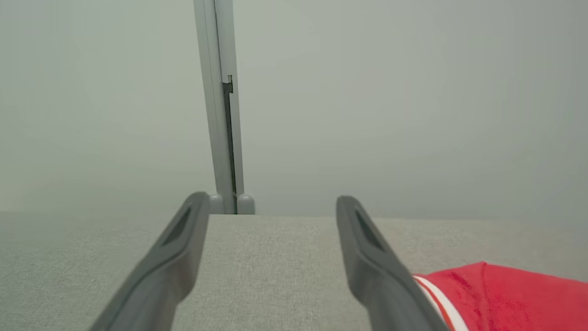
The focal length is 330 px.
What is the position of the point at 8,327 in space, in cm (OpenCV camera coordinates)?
(-24.2, 13.6, 24.5)

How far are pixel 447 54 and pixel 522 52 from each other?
0.127 metres

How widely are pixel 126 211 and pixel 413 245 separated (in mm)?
658

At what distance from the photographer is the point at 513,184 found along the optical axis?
68.4 centimetres

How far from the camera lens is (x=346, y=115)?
0.648 m

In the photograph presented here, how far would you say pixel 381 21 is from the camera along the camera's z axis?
1.910 ft

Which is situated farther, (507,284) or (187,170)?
(187,170)

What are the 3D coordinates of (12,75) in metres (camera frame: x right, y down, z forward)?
(-0.580, -0.187, 0.635)

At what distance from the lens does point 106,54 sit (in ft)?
2.018

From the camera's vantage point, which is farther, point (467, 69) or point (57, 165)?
point (57, 165)

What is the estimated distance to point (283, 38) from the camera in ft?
1.964

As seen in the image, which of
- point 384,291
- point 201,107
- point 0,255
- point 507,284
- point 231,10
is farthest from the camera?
point 201,107

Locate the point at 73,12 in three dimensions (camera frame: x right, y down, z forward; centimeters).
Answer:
(-40.9, -28.5, 58.6)

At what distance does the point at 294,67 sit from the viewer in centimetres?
61.8

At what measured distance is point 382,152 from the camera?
0.674 meters

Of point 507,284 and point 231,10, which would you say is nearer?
point 507,284

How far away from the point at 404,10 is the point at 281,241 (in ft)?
1.473

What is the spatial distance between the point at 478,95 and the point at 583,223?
0.391 m

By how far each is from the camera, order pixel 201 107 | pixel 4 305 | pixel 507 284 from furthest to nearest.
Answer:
1. pixel 201 107
2. pixel 4 305
3. pixel 507 284

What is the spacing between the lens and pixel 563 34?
576 millimetres

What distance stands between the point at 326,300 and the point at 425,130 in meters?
0.470

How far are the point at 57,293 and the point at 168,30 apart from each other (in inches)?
19.04

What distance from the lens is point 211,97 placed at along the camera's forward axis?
0.647 metres
